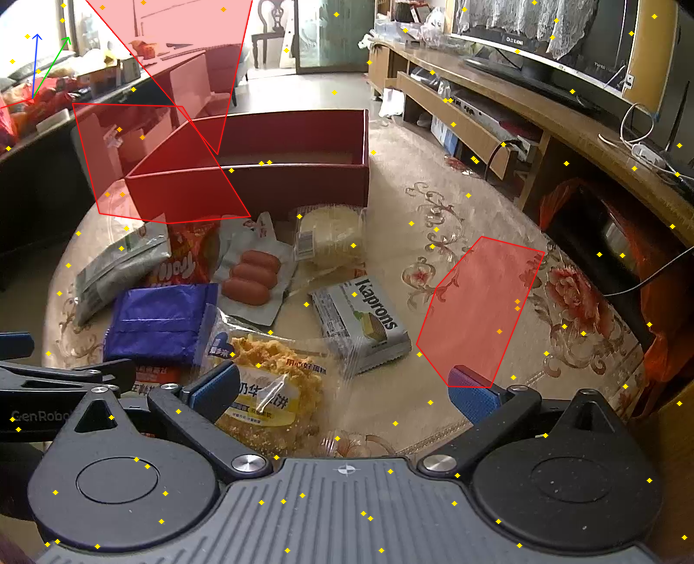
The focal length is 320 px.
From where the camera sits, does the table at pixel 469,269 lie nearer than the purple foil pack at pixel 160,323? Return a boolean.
False
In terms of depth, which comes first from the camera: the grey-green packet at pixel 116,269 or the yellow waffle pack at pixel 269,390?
yellow waffle pack
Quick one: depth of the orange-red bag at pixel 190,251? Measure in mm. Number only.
273
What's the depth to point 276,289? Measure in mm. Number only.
270
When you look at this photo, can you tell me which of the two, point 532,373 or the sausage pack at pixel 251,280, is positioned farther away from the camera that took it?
sausage pack at pixel 251,280
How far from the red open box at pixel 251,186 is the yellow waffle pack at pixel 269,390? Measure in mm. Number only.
210
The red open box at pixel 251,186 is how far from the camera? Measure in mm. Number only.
304
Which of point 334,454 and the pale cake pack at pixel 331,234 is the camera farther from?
pale cake pack at pixel 331,234
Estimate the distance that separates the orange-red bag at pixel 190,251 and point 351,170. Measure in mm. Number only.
168
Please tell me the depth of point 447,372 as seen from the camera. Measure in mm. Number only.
230
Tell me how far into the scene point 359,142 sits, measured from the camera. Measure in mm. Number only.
426
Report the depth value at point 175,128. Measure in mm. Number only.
987
